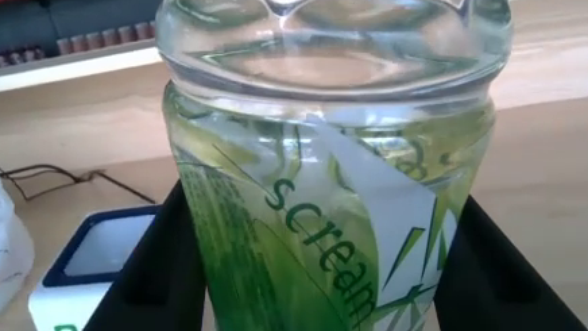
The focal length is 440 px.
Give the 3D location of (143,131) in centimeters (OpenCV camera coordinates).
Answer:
(-23.0, -5.1, 67.1)

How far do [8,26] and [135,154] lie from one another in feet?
7.089

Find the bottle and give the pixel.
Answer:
(324,215)

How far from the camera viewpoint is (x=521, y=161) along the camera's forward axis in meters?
0.458

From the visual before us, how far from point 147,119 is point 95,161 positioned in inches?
4.82

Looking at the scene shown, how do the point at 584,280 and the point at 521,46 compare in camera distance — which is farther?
the point at 521,46

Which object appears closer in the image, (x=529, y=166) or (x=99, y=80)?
(x=529, y=166)

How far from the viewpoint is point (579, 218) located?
0.352 m

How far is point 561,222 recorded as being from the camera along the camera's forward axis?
0.350 metres

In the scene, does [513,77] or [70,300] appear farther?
[513,77]

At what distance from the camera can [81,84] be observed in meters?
0.646

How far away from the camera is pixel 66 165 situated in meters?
0.708

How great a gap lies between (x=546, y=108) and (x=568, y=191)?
23.4cm

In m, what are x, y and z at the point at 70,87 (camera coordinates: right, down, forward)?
(-0.330, -0.115, 0.648)

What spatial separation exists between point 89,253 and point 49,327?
56mm

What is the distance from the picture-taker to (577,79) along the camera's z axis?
0.598 metres

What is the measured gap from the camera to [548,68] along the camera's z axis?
0.591m

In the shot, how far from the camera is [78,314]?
23.2 cm
